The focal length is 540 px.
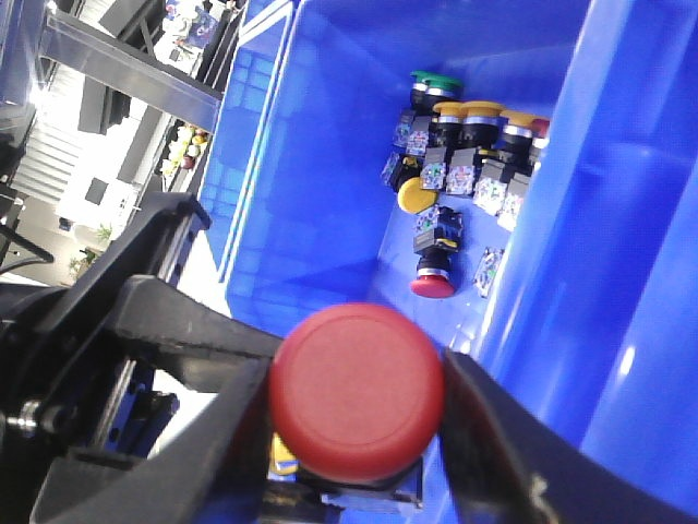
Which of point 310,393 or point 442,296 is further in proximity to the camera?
point 442,296

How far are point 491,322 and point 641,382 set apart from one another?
0.055 m

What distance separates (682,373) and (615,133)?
0.238 ft

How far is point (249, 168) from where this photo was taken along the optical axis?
57.2cm

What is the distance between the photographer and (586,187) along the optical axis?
16.0 centimetres

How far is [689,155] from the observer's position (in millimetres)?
168

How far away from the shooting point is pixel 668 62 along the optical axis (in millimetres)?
158

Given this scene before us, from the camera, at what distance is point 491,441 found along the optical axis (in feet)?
0.267

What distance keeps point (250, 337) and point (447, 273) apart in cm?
31.1

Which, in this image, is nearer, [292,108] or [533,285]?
[533,285]

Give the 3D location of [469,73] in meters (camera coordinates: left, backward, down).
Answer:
(-0.114, -0.498, -0.162)

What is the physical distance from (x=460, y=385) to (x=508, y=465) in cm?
2.4

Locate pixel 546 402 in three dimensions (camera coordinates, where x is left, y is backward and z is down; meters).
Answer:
(-0.065, -0.174, 0.049)

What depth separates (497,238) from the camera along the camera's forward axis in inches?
16.60

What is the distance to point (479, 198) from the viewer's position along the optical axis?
41.2 centimetres

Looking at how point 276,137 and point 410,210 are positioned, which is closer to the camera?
point 410,210

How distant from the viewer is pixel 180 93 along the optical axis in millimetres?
970

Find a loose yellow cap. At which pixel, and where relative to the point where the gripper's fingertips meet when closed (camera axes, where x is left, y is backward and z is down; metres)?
[417, 195], offset (-0.064, -0.387, -0.082)
